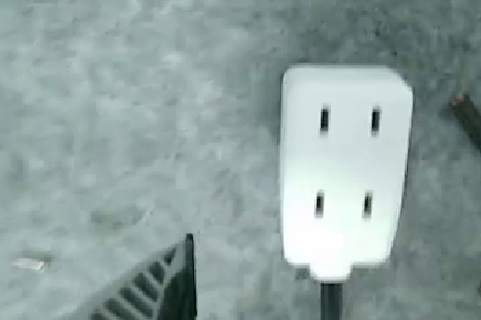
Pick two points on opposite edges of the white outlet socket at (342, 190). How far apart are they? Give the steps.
Physical span ≈ 4.6 cm
Edge pixels: (339, 280), (348, 66)
Apparent span = √((348 − 339)² + (280 − 66)²) = 214 px
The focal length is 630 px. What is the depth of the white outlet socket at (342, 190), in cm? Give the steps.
Depth = focal length × physical span ÷ apparent span = 630 × 4.6 ÷ 214 = 13.5 cm
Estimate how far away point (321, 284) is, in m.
0.164
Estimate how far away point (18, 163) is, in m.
0.155
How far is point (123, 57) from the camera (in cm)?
14.8
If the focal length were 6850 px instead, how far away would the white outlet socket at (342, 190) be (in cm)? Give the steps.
Depth = focal length × physical span ÷ apparent span = 6850 × 4.6 ÷ 214 = 147.2 cm
